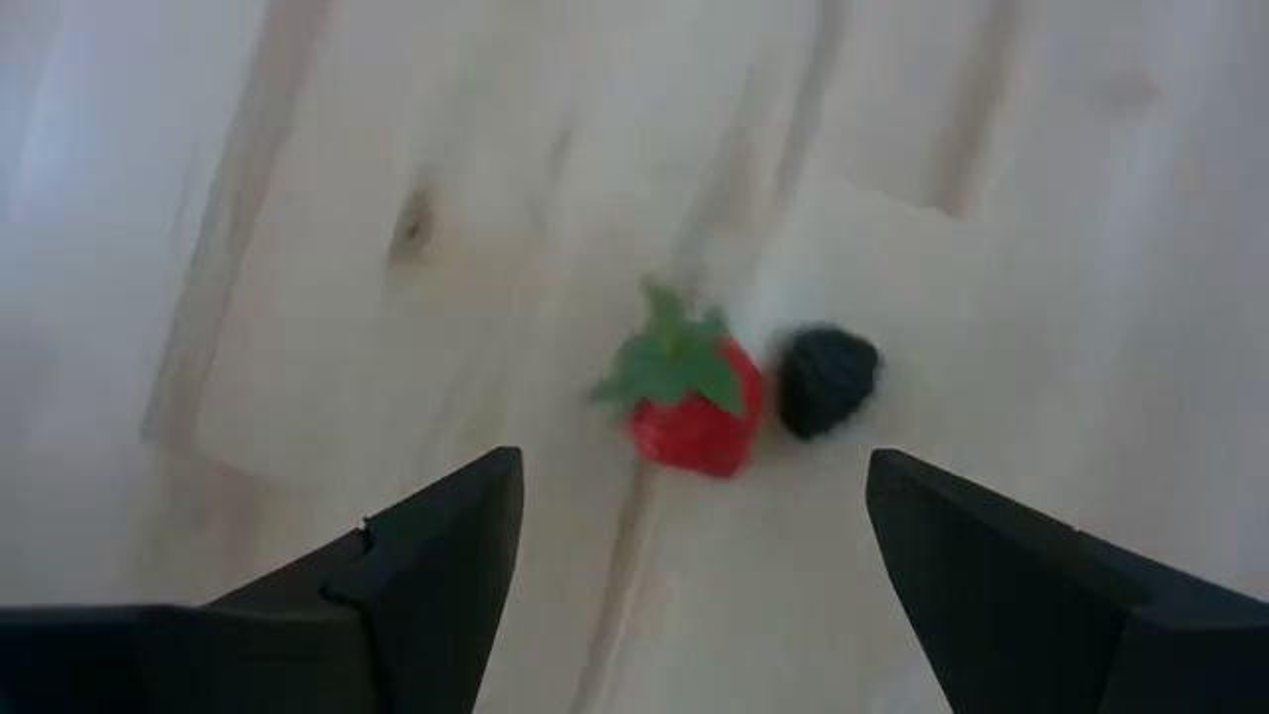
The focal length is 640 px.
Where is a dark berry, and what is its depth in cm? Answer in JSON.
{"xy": [827, 383], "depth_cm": 14.5}
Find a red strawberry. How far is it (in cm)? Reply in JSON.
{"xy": [689, 403], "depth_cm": 14.0}
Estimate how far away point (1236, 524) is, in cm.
16.9
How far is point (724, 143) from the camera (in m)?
0.160
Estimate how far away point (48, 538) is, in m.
0.152
